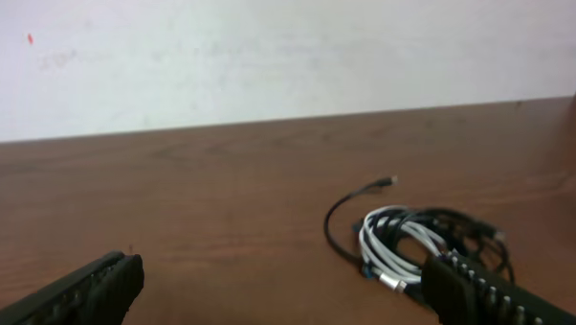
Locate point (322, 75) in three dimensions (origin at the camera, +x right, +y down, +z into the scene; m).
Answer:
(0.070, -0.176, 0.628)

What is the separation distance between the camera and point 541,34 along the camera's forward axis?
73.9cm

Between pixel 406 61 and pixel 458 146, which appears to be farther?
pixel 406 61

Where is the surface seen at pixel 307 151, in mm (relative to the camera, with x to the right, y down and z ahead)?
(33, -18, 533)

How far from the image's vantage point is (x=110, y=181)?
0.435 m

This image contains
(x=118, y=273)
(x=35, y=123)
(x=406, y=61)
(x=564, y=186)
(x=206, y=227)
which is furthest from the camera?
(x=406, y=61)

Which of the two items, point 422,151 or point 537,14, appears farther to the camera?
point 537,14

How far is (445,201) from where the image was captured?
42.6cm

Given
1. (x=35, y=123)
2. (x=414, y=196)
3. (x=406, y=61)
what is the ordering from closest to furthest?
(x=414, y=196)
(x=35, y=123)
(x=406, y=61)

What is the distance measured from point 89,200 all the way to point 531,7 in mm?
946

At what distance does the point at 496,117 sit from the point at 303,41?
0.485 metres

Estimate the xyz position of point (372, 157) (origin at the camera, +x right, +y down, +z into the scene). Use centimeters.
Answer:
(14.2, -0.8, 52.5)

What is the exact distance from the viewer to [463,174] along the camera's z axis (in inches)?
19.31

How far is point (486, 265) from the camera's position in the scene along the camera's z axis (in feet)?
1.063

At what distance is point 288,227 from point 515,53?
0.746 metres

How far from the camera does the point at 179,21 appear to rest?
1.671ft

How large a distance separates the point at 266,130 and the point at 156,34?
25.0 centimetres

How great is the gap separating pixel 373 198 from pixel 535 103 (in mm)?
692

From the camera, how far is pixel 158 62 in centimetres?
52.9

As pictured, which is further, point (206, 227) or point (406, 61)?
point (406, 61)

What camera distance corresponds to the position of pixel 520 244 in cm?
36.0

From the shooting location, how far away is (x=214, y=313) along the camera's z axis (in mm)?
272

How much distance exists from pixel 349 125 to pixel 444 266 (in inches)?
22.43
